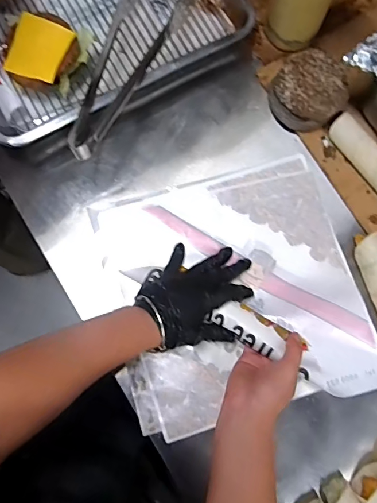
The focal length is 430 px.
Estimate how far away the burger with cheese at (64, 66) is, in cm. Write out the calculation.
Opposite edges: (4, 55), (89, 55)
Actual size ~ 11.2 cm
Apparent size = 89 - 4 = 85 px
Depth = focal length * actual size / apparent size = 430 * 11.2 / 85 = 56.7 cm
